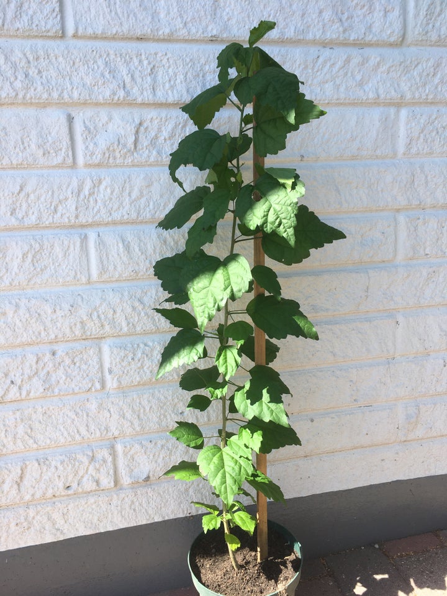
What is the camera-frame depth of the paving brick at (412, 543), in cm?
177.5
